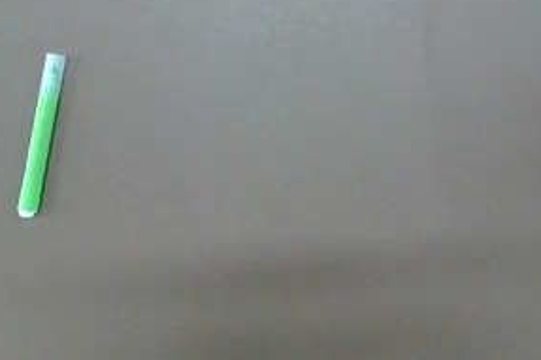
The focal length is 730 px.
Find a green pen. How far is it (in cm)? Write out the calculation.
Pixel: (53, 68)
Opposite edges: (26, 218), (57, 55)
Size in pixels = √((57 − 26)² + (218 − 55)²) = 166 px
True size ≈ 13.1 cm
Distance = focal length × true size / size in pixels = 730 × 13.1 / 166 = 57.6 cm
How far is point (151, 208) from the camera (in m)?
0.580
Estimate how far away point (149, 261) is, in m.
0.582
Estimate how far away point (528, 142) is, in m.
0.571
